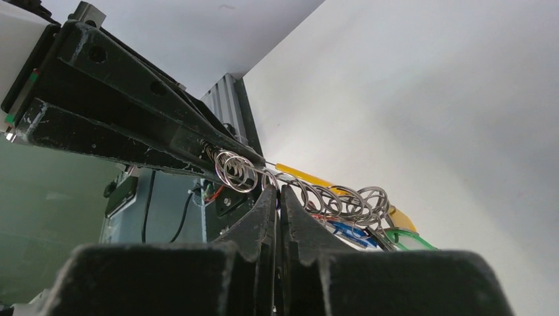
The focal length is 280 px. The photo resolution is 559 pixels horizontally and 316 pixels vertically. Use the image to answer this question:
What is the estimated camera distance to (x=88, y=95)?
14.8 cm

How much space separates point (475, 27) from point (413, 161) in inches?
7.67

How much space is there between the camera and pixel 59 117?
0.134 m

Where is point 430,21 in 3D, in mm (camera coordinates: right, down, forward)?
(214, -198, 406)

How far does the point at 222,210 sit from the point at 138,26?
455mm

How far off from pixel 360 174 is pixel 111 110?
0.296 m

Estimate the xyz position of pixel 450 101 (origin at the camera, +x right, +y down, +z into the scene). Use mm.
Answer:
(201, -68, 336)

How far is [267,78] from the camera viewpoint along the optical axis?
2.042 ft

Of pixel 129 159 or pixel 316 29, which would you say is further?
pixel 316 29

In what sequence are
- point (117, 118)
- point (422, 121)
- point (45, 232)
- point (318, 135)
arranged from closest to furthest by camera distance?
point (117, 118)
point (422, 121)
point (318, 135)
point (45, 232)

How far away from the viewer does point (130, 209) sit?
2.548 ft

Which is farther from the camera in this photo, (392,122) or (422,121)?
(392,122)

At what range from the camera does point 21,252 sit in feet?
4.336

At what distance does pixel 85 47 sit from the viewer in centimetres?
13.0

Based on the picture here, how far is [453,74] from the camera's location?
34.9 cm

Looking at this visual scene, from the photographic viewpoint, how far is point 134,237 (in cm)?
68.8

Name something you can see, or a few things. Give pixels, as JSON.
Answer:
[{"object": "chain", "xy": [310, 191]}]

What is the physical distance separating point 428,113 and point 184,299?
0.377 meters
